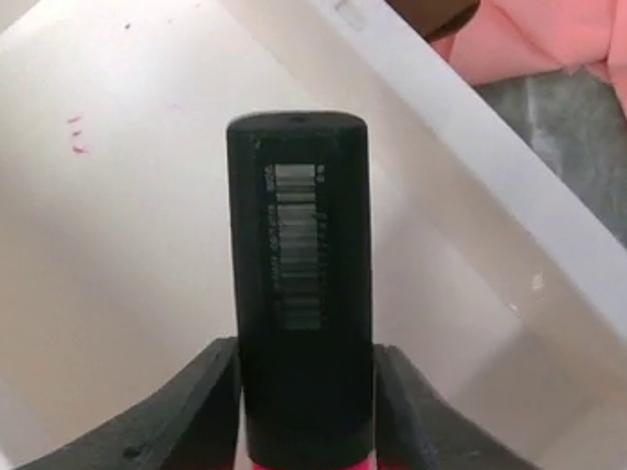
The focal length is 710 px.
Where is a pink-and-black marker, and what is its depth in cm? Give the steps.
Location: (299, 171)
Opposite edges: (240, 342), (370, 336)
Span in pixels = sqrt((370 - 240)^2 + (342 - 336)^2) = 130 px
Real span ≈ 2.5 cm
Depth = focal length * real span / span in pixels = 710 * 2.5 / 130 = 13.7 cm
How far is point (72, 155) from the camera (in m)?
0.239
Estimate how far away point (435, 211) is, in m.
0.210
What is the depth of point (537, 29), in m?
0.364
